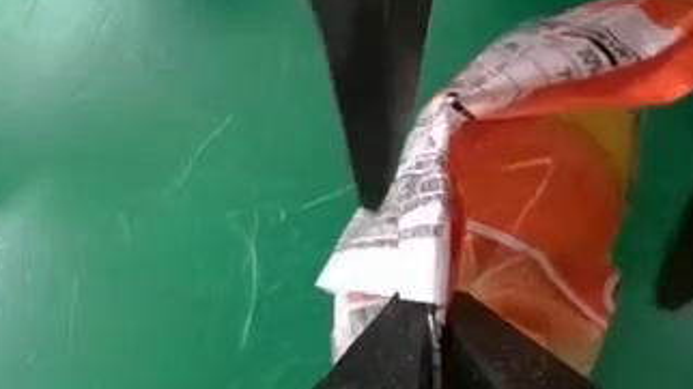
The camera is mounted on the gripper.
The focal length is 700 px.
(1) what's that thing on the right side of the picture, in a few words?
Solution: a crumpled orange and white plastic packet
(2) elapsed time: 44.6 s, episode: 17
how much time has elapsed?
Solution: 44.6 s
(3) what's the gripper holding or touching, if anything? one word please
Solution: packet
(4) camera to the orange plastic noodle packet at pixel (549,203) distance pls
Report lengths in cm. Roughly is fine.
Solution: 13 centimetres
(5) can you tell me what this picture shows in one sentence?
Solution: a close-up of dark gripper fingers at a crumpled orange and white printed packet, over a scuffed green surface.
